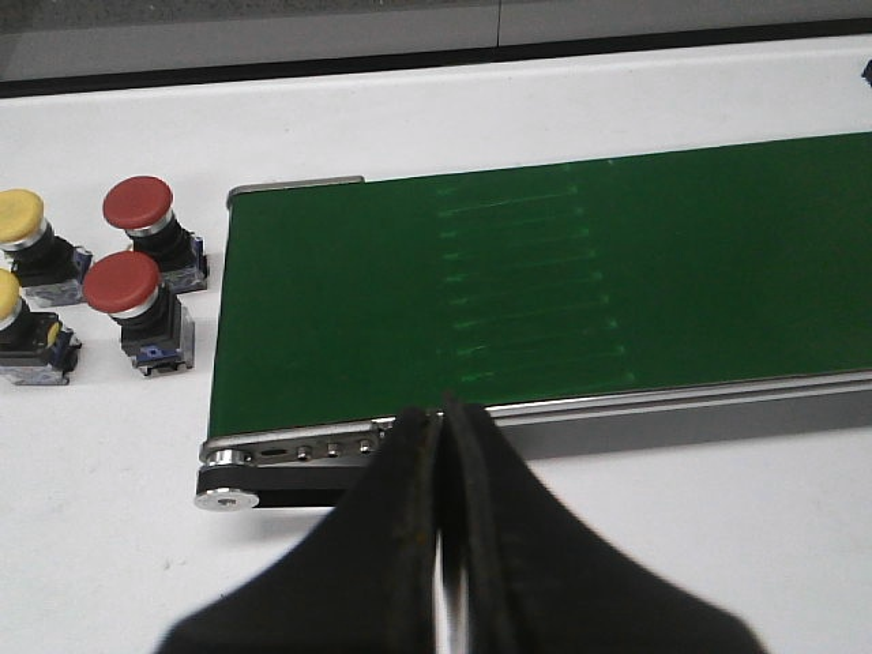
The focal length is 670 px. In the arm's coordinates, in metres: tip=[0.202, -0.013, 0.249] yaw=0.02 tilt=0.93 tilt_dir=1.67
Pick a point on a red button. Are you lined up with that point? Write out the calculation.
Red button: at (138, 203)
Going straight down, the gripper lands at: (467, 647)
Error right in the image ~ -0.180 m
Error up in the image ~ 0.212 m
Image right, in the arm's axes = (cos(yaw), sin(yaw)) = (cos(0.02), sin(0.02)) = (1.000, 0.020)
Image up, in the arm's axes = (-sin(yaw), cos(yaw)) = (-0.020, 1.000)
Move = error right * image right + error up * image up = -0.180 * (1.000, 0.020) + 0.212 * (-0.020, 1.000) = (-0.184, 0.208) m
Goal = tip + move = (0.202, -0.013) + (-0.184, 0.208) = (0.018, 0.195) m
Distance to move = sqrt((-0.184)**2 + 0.208**2) = 0.278 m
Lined up (within 0.02 m)? 0.278 >= 0.02, so no
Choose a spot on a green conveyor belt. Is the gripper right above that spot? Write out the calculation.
Green conveyor belt: at (715, 265)
Going straight down, the gripper lands at: (467, 647)
Error right in the image ~ 0.131 m
Error up in the image ~ 0.171 m
Image right, in the arm's axes = (cos(yaw), sin(yaw)) = (cos(0.02), sin(0.02)) = (1.000, 0.020)
Image up, in the arm's axes = (-sin(yaw), cos(yaw)) = (-0.020, 1.000)
Move = error right * image right + error up * image up = 0.131 * (1.000, 0.020) + 0.171 * (-0.020, 1.000) = (0.128, 0.174) m
Goal = tip + move = (0.202, -0.013) + (0.128, 0.174) = (0.330, 0.161) m
Distance to move = sqrt(0.128**2 + 0.174**2) = 0.216 m
Lined up (within 0.02 m)? 0.216 >= 0.02, so no
